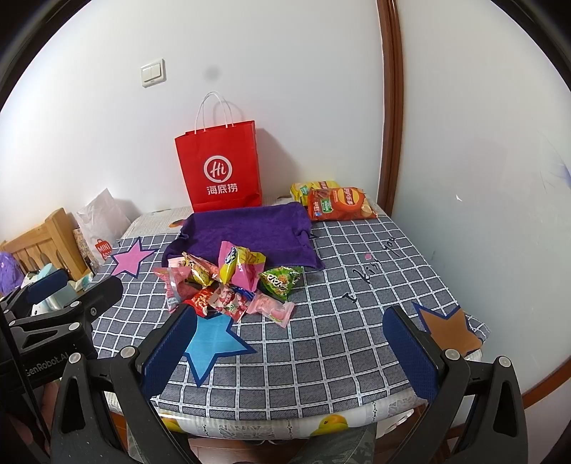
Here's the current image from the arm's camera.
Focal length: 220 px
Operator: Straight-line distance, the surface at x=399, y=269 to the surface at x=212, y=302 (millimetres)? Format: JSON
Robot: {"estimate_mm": 396}
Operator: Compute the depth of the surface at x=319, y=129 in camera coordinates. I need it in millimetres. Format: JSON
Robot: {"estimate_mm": 668}
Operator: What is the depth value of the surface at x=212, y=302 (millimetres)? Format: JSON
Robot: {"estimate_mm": 374}
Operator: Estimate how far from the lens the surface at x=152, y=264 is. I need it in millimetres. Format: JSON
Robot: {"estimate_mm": 496}
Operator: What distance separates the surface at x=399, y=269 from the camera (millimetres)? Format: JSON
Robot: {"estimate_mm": 442}
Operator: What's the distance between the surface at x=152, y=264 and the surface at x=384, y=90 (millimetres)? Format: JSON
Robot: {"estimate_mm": 925}
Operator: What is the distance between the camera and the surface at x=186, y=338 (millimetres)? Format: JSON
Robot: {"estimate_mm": 91}
